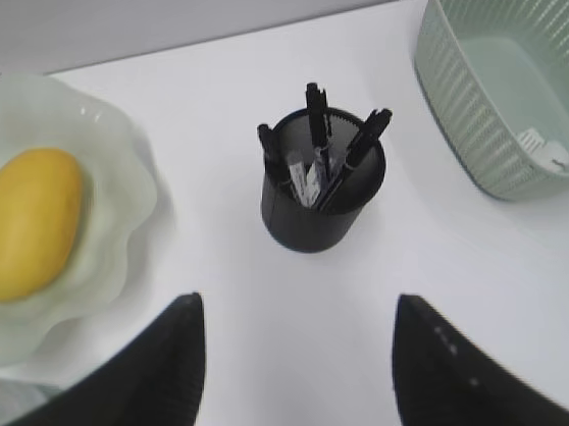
Distance between the surface at (428, 202) and the surface at (194, 36) please
Use a full sentence.
Answer: The real-world distance between the surface at (428, 202) and the surface at (194, 36) is approximately 0.259 m.
Distance between the surface at (165, 259) and the surface at (234, 140) please
Use a full sentence.
Answer: The real-world distance between the surface at (165, 259) and the surface at (234, 140) is approximately 0.118 m.
Distance between the surface at (179, 271) and the surface at (512, 101) please
Use a full sentence.
Answer: The real-world distance between the surface at (179, 271) and the surface at (512, 101) is approximately 0.350 m.
depth from camera for the surface at (428, 202)
Use a full sentence.
Answer: The distance from the camera to the surface at (428, 202) comes out to 0.434 m.
